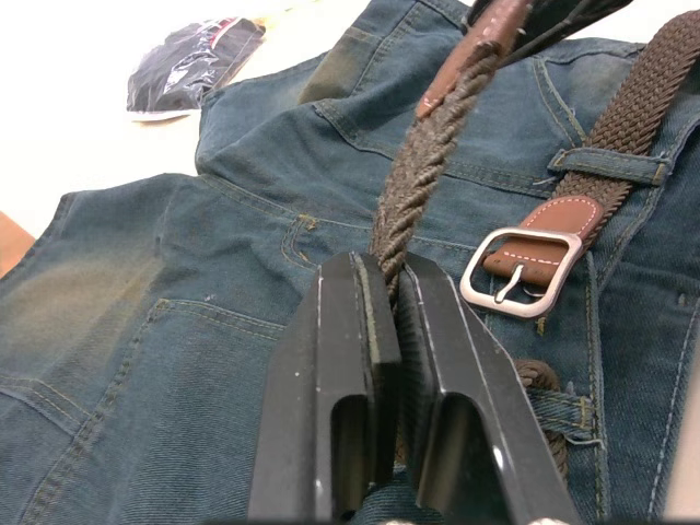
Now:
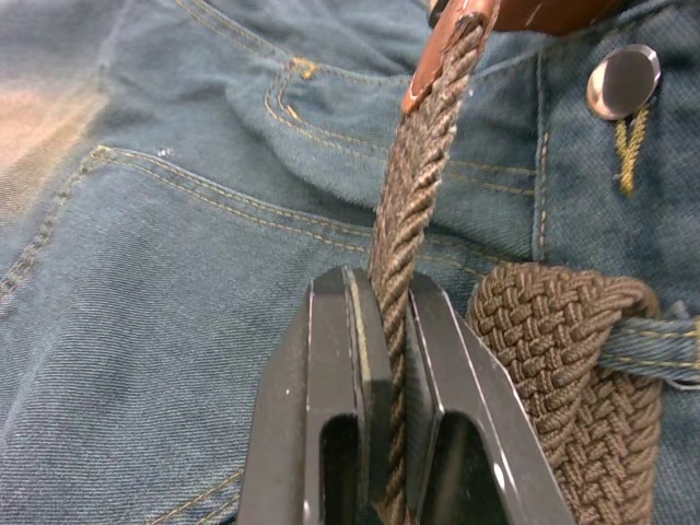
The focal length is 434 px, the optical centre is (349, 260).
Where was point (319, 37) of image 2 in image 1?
[317, 197]
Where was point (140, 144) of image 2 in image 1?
[190, 294]
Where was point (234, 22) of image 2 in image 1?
[253, 194]
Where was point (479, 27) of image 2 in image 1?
moved
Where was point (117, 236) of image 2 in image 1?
[180, 368]
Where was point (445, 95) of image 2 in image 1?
moved
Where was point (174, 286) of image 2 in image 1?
[226, 400]
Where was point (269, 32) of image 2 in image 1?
[280, 198]
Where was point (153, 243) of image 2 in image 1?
[207, 369]
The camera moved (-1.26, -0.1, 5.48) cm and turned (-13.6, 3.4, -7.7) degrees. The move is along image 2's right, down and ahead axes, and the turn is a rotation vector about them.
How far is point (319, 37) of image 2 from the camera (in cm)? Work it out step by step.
Match in image 1: (317, 197)
Lens distortion: small
Corrected for the turn = (317, 197) rotated by (13.6, -3.4, 7.7) degrees = (305, 80)
Shift in y = 80 - 37 = 43 px
Pixels from centre = 80 - 260 = -180 px
Depth = (focal length * move down - pixels from centre * move ahead) / shift = (434 * (-0.1) - (-180) * 5.48) / 43 = (-43.4 - (-986.4)) / 43 = 943 / 43 = 21.9 cm
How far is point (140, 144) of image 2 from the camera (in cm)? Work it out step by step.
Match in image 1: (190, 294)
Lens distortion: small
Corrected for the turn = (190, 294) rotated by (13.6, -3.4, 7.7) degrees = (161, 166)
Shift in y = 166 - 144 = 22 px
Pixels from centre = 166 - 260 = -94 px
Depth = (focal length * move down - pixels from centre * move ahead) / shift = (434 * (-0.1) - (-94) * 5.48) / 22 = (-43.4 - (-515.12)) / 22 = 471.72 / 22 = 21.4 cm
